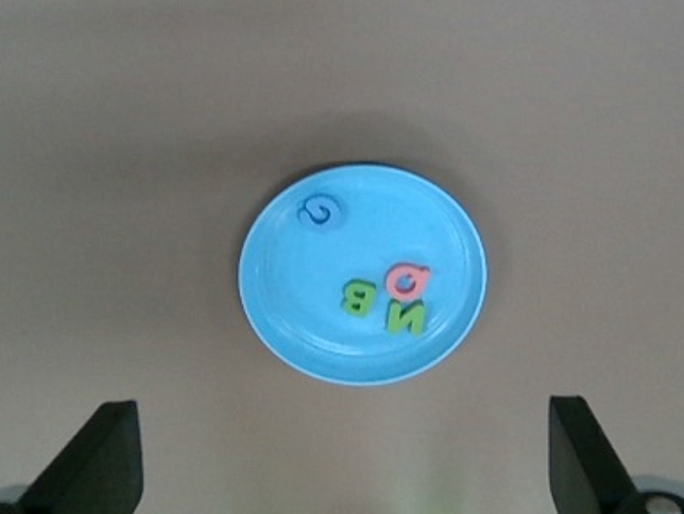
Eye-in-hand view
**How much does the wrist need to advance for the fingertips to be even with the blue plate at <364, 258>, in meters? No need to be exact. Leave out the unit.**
0.40

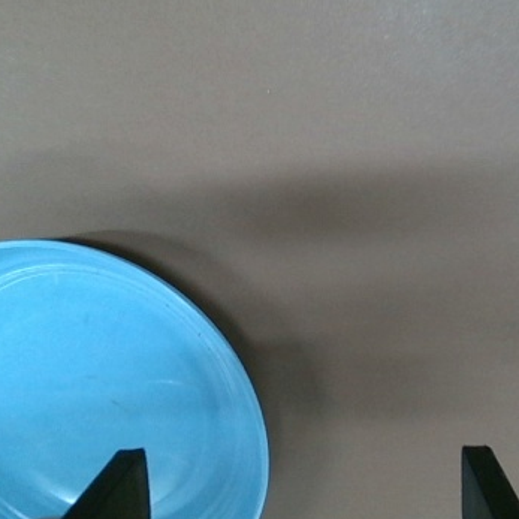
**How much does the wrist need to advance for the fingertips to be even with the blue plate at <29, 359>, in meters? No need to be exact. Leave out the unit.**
0.12

